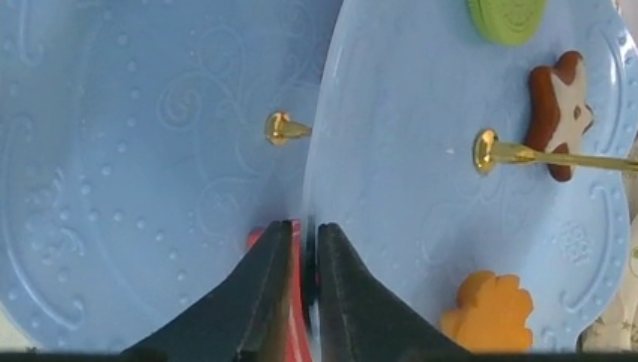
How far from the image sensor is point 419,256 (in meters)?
0.201

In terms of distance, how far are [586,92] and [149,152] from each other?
0.555 ft

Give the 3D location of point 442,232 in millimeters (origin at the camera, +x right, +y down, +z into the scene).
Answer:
(39, 16, 208)

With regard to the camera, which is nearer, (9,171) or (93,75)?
(9,171)

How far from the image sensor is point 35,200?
0.653ft

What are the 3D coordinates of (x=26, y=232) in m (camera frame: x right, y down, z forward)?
(-0.090, 0.016, 0.197)

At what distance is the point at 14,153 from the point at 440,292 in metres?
0.138

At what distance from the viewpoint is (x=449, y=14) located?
0.197 meters

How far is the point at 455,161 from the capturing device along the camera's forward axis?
0.691 ft

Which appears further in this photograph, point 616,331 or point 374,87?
point 616,331

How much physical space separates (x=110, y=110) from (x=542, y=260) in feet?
0.558

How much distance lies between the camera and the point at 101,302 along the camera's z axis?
0.222m

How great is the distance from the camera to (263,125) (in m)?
0.274

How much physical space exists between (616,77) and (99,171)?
0.681 ft

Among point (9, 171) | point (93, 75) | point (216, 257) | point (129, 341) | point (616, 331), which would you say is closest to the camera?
point (9, 171)

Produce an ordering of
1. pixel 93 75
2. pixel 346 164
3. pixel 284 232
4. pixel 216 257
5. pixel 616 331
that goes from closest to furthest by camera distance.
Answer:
pixel 284 232, pixel 346 164, pixel 93 75, pixel 216 257, pixel 616 331

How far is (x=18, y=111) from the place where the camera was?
0.190 metres

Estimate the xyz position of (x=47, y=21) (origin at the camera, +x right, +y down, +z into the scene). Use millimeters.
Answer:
(-82, -48, 193)

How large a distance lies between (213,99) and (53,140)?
0.225ft

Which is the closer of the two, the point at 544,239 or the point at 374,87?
the point at 374,87

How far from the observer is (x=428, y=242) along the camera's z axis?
0.204 meters

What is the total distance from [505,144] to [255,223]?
0.360 feet

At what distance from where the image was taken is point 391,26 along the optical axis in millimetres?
175
